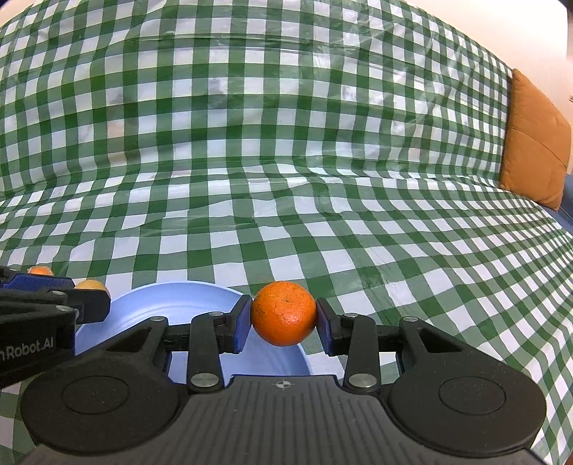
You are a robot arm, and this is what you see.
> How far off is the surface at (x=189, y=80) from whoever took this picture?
approximately 37.2cm
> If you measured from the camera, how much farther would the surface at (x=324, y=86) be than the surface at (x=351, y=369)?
approximately 36.8cm
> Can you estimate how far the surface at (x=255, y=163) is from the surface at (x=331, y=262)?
approximately 25.8cm
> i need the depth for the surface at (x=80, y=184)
approximately 37.0cm
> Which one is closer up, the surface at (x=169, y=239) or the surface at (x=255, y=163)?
the surface at (x=169, y=239)
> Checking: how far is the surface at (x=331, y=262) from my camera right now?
approximately 30.0cm
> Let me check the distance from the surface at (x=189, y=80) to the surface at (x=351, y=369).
approximately 46.6cm
